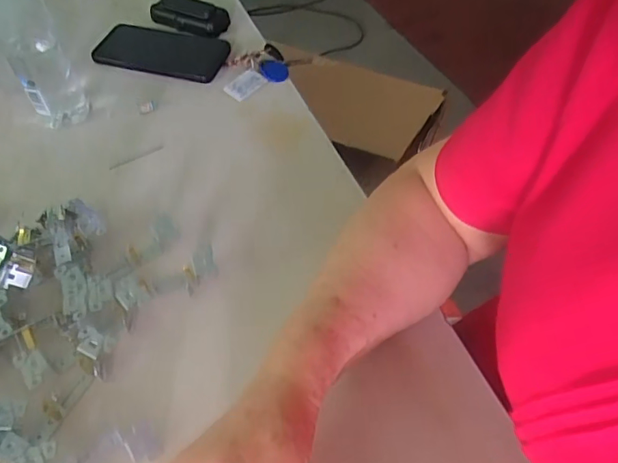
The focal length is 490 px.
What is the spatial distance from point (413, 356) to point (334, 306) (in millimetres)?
94

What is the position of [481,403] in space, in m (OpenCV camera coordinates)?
(0.125, 0.125, 0.369)

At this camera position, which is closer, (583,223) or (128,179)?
(583,223)

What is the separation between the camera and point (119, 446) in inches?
13.31

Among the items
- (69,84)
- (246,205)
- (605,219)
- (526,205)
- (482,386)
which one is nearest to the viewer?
(605,219)

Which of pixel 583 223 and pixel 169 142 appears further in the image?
pixel 169 142

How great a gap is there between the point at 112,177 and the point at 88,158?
1.51 inches

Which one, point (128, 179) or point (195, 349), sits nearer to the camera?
point (195, 349)

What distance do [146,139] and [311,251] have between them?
0.222m

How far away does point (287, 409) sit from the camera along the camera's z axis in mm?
268

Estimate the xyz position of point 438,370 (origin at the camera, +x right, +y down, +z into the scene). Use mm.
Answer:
(96, 104, 376)

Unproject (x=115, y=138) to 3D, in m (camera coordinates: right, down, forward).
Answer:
(-0.208, -0.100, 0.518)

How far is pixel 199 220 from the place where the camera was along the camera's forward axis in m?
0.461

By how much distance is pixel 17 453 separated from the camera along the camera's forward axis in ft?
1.056

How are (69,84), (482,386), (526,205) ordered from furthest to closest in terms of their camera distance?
(69,84) → (482,386) → (526,205)

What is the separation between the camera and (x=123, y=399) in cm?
36.3

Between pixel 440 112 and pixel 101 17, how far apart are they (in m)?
0.714

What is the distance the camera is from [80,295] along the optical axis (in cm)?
39.3

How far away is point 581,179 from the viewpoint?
0.846 ft

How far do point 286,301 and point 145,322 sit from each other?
11.9 centimetres

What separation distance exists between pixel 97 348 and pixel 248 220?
180mm

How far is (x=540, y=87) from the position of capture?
0.285 metres

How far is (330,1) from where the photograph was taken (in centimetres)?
255.1
